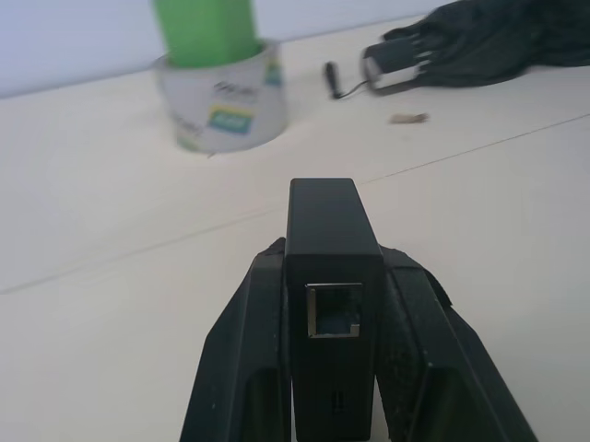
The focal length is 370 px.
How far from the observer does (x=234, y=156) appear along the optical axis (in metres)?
0.26

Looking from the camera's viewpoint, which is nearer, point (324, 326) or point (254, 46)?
point (324, 326)

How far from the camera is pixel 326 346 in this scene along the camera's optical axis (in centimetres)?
7.4

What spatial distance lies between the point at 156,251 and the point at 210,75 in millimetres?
119

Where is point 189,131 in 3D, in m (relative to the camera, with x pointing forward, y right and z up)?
(0.256, -0.074, 0.065)

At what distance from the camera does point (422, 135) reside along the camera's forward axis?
26.1 centimetres

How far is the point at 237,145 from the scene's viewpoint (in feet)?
0.86

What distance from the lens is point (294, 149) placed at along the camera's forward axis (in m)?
0.26

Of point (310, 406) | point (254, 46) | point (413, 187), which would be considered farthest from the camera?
point (254, 46)

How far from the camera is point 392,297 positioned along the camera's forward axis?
6.9cm

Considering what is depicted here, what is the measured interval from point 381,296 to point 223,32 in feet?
0.72

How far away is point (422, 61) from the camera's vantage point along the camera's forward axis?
0.31 m

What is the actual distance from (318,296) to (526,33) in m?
0.35

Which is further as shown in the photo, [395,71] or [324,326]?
[395,71]

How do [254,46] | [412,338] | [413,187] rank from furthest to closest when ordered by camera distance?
[254,46] > [413,187] > [412,338]

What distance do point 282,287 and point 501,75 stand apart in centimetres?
34.1

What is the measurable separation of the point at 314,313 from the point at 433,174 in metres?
0.17

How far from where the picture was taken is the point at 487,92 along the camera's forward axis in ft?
1.04

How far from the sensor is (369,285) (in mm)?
71

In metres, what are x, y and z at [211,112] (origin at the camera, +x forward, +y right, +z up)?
(0.246, -0.056, 0.075)

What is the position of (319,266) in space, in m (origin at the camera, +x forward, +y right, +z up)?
(0.069, 0.005, -0.008)

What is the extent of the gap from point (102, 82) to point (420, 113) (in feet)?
1.25

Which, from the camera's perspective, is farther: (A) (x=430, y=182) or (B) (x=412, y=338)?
(A) (x=430, y=182)
